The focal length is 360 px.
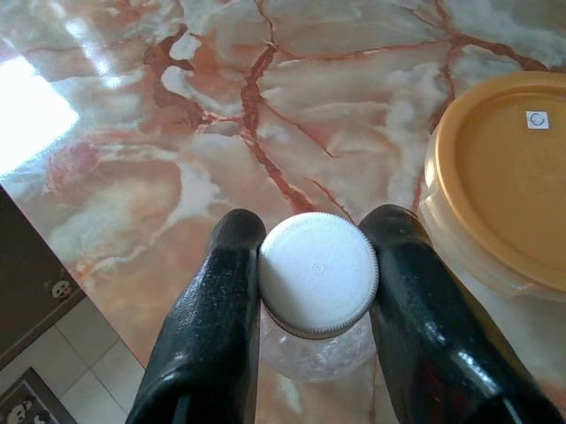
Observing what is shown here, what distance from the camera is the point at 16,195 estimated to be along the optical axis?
24.3 centimetres

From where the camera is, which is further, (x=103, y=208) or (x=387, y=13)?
(x=387, y=13)

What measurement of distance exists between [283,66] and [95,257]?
0.652 feet

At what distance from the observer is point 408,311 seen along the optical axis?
0.215ft

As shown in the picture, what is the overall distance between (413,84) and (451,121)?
0.10 metres

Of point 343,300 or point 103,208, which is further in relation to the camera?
point 103,208

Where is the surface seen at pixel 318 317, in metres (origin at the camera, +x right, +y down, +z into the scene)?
(0.007, 0.023, 0.077)

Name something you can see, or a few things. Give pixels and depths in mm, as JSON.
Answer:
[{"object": "tabletop", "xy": [35, 116], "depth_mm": 273}]

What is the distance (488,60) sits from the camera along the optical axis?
293 mm

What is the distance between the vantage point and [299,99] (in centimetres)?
27.7

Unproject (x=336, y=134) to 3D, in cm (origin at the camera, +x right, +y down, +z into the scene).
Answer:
(3.6, -5.5, 26.2)

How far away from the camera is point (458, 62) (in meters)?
0.29

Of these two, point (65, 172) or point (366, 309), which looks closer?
point (366, 309)

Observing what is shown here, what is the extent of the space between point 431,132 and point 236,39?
0.18 metres

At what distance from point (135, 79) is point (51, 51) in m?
0.08

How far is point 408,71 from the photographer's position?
28.8cm

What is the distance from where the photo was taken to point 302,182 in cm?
24.6

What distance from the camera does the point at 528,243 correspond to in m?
0.17
